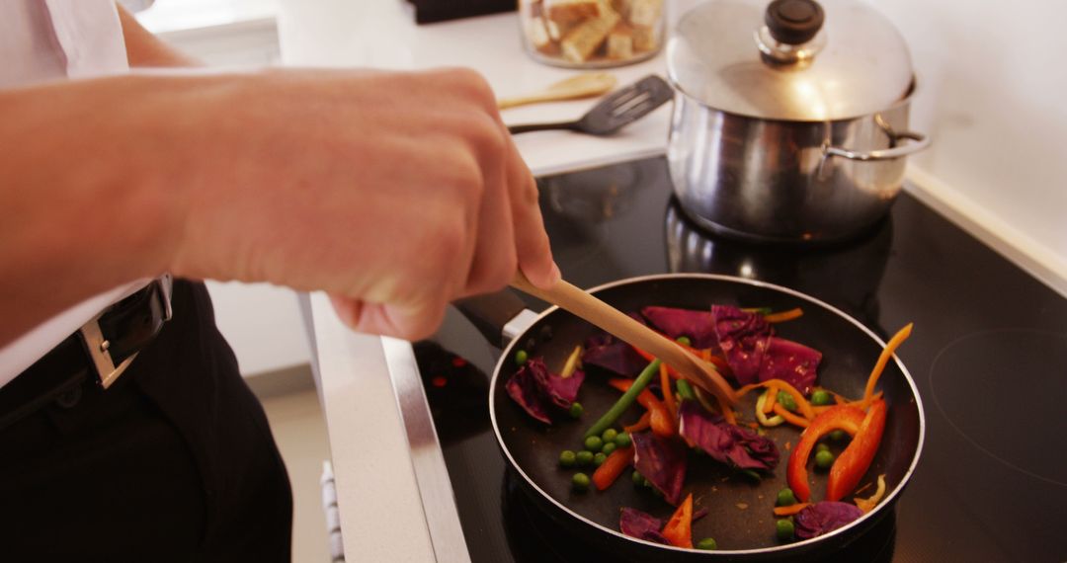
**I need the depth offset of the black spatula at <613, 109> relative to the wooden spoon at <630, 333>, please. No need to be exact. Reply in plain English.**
The extra depth of the black spatula at <613, 109> over the wooden spoon at <630, 333> is 400 mm.

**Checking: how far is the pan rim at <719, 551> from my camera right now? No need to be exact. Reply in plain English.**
The depth of the pan rim at <719, 551> is 665 mm.

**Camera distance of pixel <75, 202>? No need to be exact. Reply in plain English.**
Pixel <75, 202> appears at a camera distance of 503 mm.

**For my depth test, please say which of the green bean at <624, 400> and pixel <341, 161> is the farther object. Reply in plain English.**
As for the green bean at <624, 400> and pixel <341, 161>, the farther away is the green bean at <624, 400>.

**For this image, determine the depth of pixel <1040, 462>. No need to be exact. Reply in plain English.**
The distance between the lens and pixel <1040, 462> is 765 mm.

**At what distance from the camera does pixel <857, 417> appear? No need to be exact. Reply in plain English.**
From the lens, pixel <857, 417> is about 783 mm away.

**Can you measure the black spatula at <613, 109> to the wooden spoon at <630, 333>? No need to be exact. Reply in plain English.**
The estimated distance from the wooden spoon at <630, 333> to the black spatula at <613, 109> is 439 mm.

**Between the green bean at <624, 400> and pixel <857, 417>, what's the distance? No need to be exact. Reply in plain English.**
As the crow flies, the green bean at <624, 400> to pixel <857, 417> is 138 mm.

